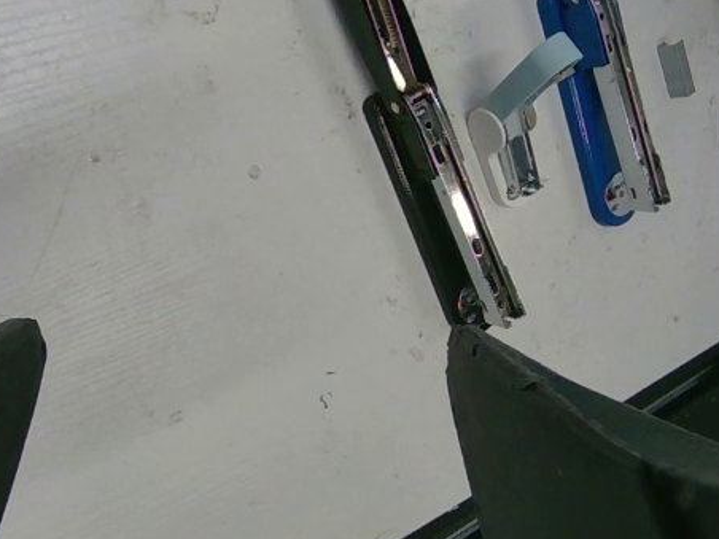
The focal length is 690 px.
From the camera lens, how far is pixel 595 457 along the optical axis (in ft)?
0.284

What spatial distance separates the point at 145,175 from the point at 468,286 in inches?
7.29

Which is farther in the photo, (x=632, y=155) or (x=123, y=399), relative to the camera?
(x=632, y=155)

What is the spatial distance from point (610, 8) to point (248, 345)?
0.269m

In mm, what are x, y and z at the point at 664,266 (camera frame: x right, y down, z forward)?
(206, -2, 500)

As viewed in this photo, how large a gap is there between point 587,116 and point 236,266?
0.759ft

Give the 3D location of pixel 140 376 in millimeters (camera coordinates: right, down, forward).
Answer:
(-105, 51, 320)

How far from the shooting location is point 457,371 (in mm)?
145

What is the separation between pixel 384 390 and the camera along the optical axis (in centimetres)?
39.6

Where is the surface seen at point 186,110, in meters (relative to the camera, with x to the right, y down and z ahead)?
(-0.080, -0.074, 0.310)

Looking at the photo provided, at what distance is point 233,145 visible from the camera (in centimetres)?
32.5

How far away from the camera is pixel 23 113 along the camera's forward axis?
27.3 cm

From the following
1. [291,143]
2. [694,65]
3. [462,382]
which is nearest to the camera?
[462,382]

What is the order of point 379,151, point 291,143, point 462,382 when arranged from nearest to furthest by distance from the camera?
point 462,382, point 291,143, point 379,151

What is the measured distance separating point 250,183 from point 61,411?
0.458ft

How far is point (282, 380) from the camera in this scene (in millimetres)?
361

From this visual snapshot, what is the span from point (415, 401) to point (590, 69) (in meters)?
0.217

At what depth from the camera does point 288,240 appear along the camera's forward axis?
349mm

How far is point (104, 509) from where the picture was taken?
32.2 centimetres

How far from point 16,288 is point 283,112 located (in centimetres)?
15.0

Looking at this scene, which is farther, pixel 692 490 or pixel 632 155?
pixel 632 155

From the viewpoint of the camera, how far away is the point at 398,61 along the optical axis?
0.336 m

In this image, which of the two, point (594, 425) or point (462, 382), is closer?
point (594, 425)
